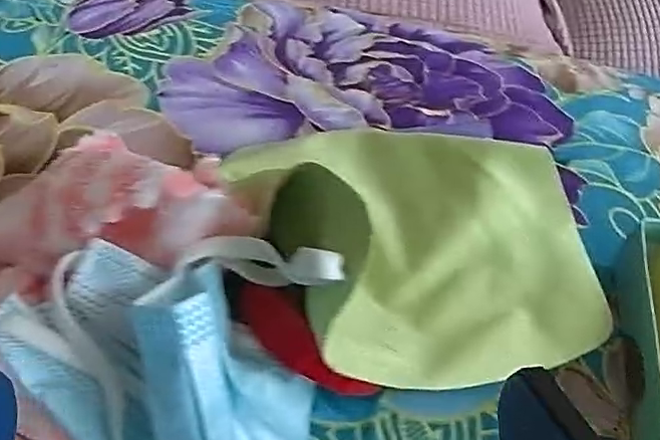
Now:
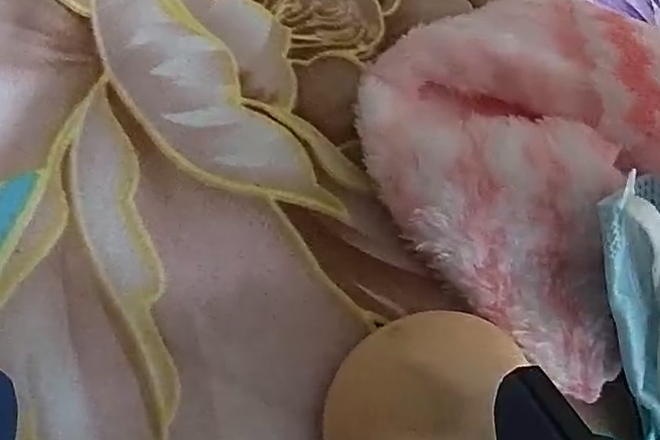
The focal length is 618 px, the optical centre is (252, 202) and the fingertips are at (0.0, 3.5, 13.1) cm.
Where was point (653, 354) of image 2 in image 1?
[101, 428]
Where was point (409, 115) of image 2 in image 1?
out of view
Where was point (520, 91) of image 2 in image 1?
out of view
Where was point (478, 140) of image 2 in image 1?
out of view
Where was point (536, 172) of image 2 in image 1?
out of view
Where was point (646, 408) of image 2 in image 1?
out of view
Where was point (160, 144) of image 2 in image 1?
out of view
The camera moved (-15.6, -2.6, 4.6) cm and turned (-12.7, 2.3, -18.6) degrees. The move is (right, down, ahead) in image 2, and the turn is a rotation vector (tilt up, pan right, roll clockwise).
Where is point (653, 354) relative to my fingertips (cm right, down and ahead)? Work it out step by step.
In image 1: (101, 428)
Lens distortion: too large to triangulate
Depth by eye ≈ 12.1 cm
Right of the camera ≈ 9.5 cm
Down from the camera ≈ 3.6 cm
Offset = (right, down, depth) - fingertips = (9.5, 3.6, 12.1) - (0.0, 3.5, 13.1) = (9.5, 0.1, -1.0) cm
Would the fingertips close on that exact spot? no
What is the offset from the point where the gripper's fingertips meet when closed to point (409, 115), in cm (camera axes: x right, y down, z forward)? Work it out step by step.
In image 1: out of view, so can't triangulate
Depth by eye ≈ 14.6 cm
Right of the camera = (x - centre x) * depth / focal length = (409 - 252) * 14.6 / 618 = 3.7 cm
Down from the camera = (y - centre y) * depth / focal length = (115 - 202) * 14.6 / 618 = -2.1 cm
Offset = (right, down, depth) - fingertips = (3.7, -2.1, 14.6) - (0.0, 3.5, 13.1) = (3.7, -5.6, 1.5) cm
Would the fingertips close on that exact spot? no
